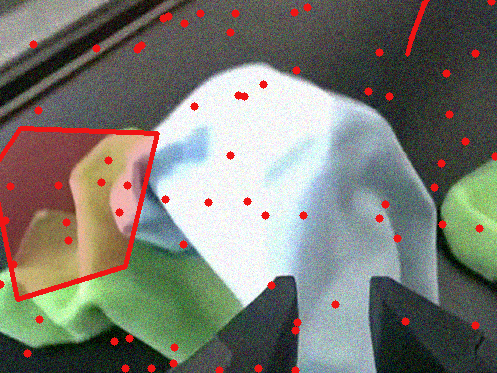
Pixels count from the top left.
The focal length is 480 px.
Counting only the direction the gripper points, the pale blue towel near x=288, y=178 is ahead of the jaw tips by 10.6 cm.
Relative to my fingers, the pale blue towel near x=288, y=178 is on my left.
